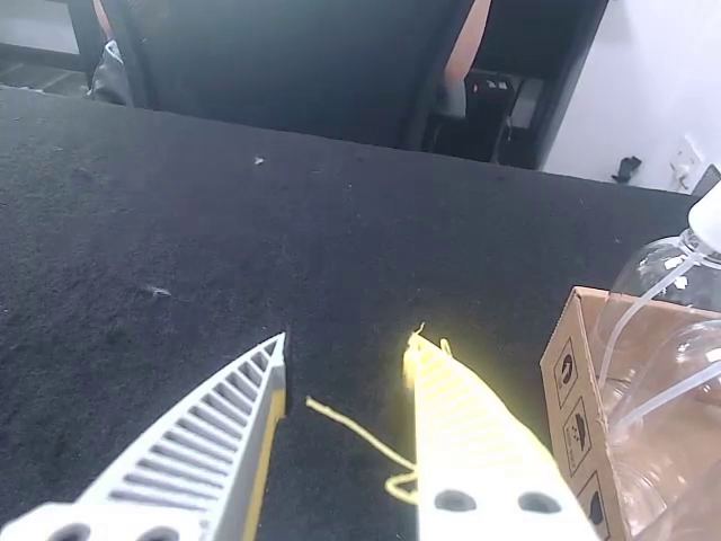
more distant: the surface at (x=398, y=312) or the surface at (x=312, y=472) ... the surface at (x=398, y=312)
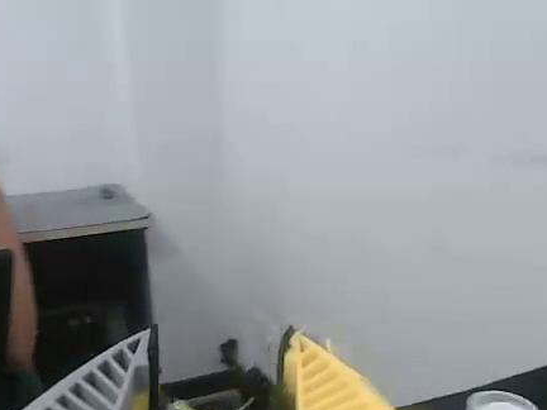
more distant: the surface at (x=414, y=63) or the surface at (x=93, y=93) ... the surface at (x=93, y=93)
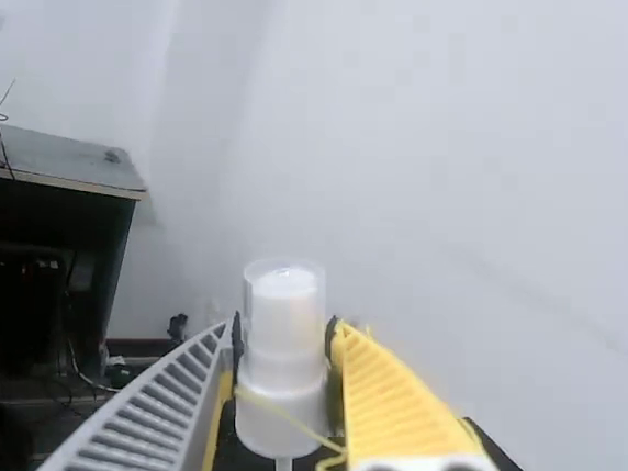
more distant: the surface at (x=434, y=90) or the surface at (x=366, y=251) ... the surface at (x=366, y=251)
